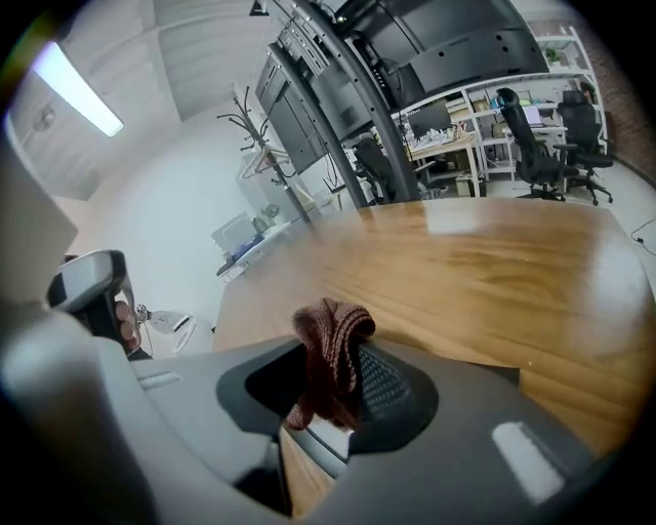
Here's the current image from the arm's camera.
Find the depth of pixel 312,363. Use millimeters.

89 millimeters

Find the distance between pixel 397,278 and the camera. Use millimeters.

196 millimeters

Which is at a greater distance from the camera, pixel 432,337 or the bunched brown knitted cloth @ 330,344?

pixel 432,337

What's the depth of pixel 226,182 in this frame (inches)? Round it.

64 inches

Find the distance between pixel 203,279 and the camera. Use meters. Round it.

1.65 meters

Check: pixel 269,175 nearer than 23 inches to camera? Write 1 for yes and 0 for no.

0

